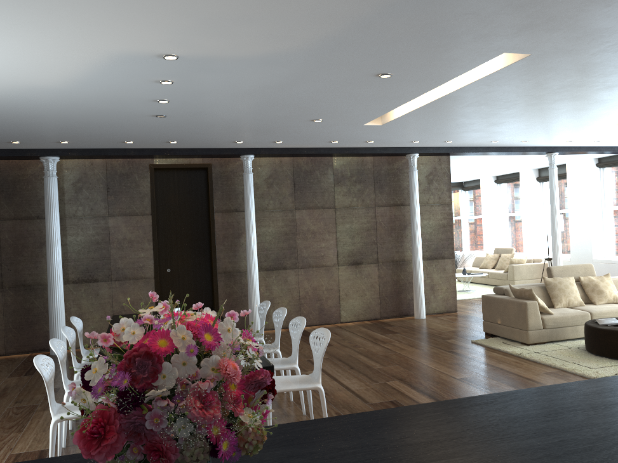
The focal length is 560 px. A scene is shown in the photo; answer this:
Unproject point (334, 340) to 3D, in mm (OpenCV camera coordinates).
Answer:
(375, 1609, 8330)

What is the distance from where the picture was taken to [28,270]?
8.38 m

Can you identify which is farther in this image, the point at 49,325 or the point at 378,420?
the point at 49,325

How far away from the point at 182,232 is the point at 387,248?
3.57 m

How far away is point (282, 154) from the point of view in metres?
9.12

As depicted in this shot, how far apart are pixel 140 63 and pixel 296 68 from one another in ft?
4.11

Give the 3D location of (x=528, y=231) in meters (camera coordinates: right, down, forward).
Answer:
(5.86, -0.01, 15.07)

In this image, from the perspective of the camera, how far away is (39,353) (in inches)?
329

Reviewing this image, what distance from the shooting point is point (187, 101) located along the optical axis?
18.5ft

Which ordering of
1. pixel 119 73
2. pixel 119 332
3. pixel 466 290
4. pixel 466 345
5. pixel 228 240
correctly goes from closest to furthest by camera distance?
pixel 119 332
pixel 119 73
pixel 466 345
pixel 228 240
pixel 466 290

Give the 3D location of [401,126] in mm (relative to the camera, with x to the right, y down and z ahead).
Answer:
(1263, -1432, 7680)

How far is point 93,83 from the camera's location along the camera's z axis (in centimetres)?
484

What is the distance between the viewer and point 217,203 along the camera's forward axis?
30.1 feet

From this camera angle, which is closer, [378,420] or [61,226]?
[378,420]

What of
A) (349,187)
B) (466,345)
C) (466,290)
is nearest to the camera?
(466,345)

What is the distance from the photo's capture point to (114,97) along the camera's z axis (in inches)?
211

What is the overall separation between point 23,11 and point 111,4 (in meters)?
0.53

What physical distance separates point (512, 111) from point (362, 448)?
6.15 meters

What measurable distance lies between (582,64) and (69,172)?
706cm

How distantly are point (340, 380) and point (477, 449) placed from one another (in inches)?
175

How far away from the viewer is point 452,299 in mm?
10408

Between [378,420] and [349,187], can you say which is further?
[349,187]

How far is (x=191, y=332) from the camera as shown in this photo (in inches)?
57.3
